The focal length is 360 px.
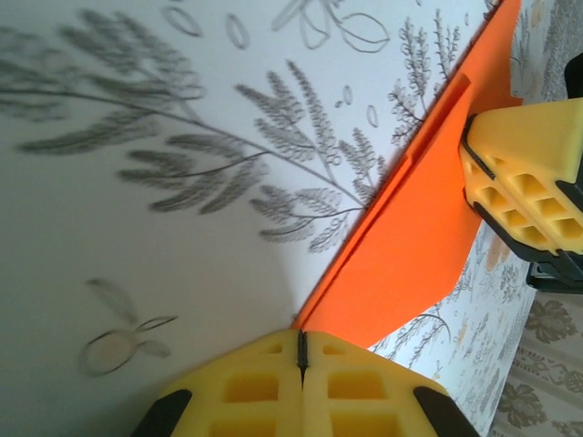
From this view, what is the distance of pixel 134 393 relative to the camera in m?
0.06

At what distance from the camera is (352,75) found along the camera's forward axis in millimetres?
86

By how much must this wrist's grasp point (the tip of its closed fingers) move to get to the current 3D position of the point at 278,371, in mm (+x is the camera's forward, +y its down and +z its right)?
(-25, -5, -5)

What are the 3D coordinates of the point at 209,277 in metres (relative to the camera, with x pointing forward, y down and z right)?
(0.070, 0.011, -0.017)

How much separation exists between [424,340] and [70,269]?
17.4cm

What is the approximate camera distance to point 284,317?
3.57 inches

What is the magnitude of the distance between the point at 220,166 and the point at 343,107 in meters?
0.04

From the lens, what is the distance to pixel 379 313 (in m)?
0.13

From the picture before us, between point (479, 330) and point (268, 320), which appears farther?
point (479, 330)

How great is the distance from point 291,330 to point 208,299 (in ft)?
0.09

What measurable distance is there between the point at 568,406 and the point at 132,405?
0.66m

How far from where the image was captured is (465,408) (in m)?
0.32

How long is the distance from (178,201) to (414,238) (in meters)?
0.10

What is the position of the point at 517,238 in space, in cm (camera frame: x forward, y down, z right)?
(16.1, 0.9, 10.2)

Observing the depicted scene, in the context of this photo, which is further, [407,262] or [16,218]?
[407,262]

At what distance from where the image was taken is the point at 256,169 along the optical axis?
7.2 cm

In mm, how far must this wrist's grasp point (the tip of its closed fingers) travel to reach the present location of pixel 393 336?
68

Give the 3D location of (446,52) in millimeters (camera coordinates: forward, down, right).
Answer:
(120, -57, 52)

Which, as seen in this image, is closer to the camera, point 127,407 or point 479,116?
point 127,407

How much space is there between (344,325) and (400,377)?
0.05 meters

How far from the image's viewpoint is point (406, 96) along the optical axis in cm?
10.7

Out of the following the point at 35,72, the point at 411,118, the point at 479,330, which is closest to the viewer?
the point at 35,72

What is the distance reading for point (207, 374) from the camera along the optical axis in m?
0.07

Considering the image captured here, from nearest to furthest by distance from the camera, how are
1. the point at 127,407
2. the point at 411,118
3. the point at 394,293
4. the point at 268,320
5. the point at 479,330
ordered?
the point at 127,407 < the point at 268,320 < the point at 411,118 < the point at 394,293 < the point at 479,330

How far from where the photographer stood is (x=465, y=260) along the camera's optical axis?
19.3 cm

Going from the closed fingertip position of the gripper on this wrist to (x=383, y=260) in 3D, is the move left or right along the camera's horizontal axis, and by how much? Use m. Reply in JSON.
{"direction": "right", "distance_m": 0.028}

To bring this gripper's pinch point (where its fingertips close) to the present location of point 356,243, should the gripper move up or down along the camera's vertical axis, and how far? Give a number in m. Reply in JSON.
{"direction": "up", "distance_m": 0.027}
